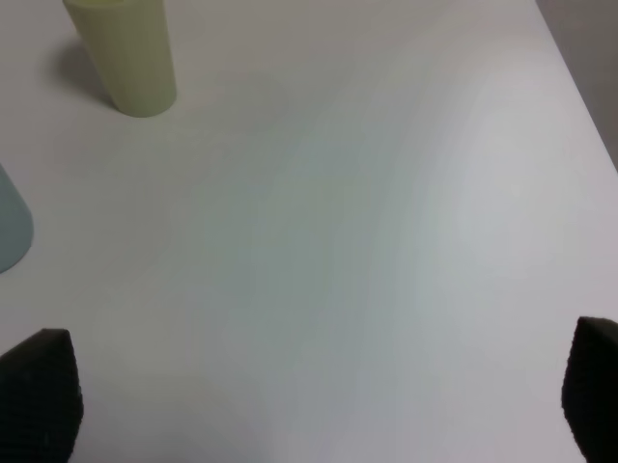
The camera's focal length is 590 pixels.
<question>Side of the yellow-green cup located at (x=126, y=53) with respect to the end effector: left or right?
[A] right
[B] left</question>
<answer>B</answer>
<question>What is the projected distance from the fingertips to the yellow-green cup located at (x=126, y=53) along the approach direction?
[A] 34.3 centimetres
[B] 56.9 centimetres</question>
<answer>A</answer>
